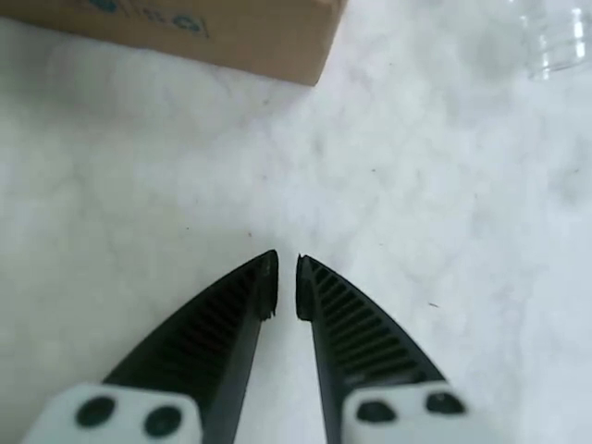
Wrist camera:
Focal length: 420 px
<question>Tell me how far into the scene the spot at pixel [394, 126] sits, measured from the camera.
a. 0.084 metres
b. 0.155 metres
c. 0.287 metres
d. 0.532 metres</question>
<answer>b.</answer>
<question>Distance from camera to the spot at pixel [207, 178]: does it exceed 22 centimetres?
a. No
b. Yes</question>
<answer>a.</answer>
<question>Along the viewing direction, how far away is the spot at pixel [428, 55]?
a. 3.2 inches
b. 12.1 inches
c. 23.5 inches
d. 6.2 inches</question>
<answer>d.</answer>
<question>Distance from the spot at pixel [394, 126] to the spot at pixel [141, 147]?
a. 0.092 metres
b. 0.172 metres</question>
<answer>a.</answer>
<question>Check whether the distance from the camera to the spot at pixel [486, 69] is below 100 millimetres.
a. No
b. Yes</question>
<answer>a.</answer>
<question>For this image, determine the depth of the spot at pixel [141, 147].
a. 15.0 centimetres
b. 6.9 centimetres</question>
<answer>a.</answer>
